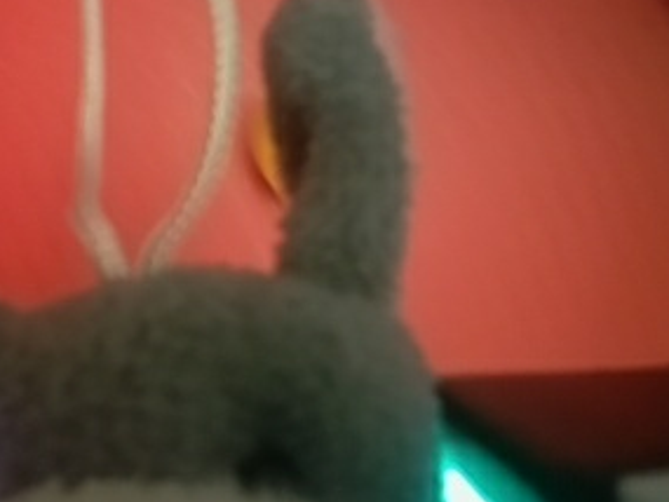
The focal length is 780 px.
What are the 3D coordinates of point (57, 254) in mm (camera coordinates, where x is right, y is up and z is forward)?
(-71, -2, 195)

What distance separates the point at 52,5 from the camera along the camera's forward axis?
7.31 inches

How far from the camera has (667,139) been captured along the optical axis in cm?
23.0

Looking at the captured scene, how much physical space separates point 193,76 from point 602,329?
13.3 cm

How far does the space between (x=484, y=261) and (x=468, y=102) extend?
43 millimetres

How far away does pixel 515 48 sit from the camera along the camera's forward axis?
0.707 ft

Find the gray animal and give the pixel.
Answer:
[186,500]

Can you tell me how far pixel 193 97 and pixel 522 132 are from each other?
8.9cm

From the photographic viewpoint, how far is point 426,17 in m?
0.209

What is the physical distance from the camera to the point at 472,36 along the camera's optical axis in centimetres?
21.2

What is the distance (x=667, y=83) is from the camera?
0.227 m

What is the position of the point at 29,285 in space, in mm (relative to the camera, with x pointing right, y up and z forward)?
(-79, -10, 194)

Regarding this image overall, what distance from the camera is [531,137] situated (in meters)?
0.220

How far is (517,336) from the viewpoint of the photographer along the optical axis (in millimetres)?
228

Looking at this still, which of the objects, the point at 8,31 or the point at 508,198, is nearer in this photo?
the point at 8,31

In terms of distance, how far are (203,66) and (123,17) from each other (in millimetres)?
24
